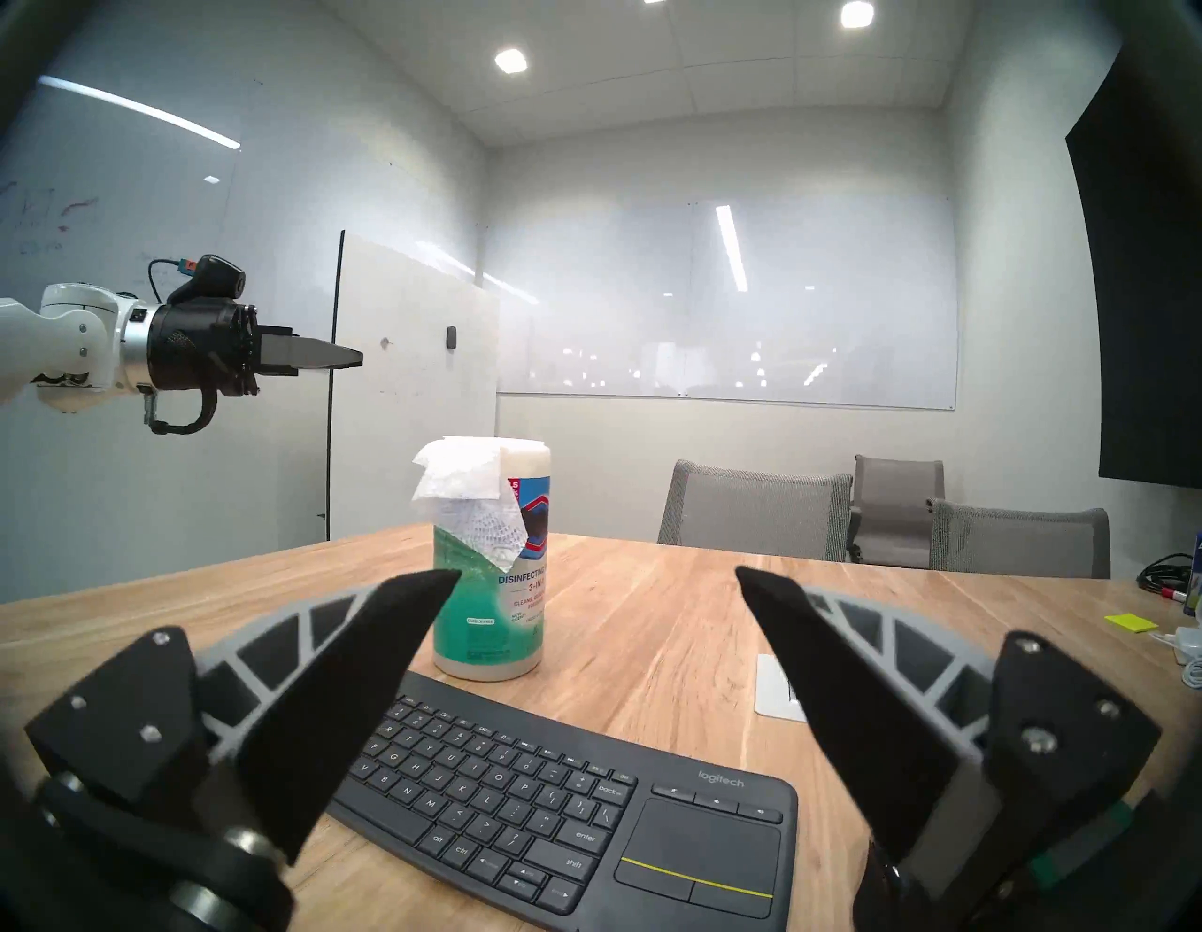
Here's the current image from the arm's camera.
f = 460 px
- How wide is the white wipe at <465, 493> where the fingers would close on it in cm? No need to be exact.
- Approx. 8 centimetres.
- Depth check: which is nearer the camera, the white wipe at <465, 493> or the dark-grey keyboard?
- The dark-grey keyboard.
